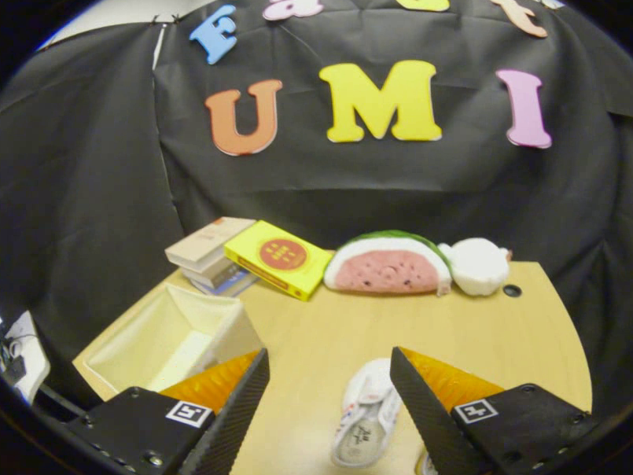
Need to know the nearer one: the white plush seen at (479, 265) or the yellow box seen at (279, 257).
It looks like the white plush is nearer.
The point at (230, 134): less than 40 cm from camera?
Nope
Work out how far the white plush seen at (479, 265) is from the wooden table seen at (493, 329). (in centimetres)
About 16.8 cm.
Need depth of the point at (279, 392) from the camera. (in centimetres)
Somewhere near 34.9 cm.
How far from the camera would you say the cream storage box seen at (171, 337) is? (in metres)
The camera is 0.428 m from the cream storage box seen at (171, 337).
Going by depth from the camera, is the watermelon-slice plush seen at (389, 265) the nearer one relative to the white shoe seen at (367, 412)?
Nope
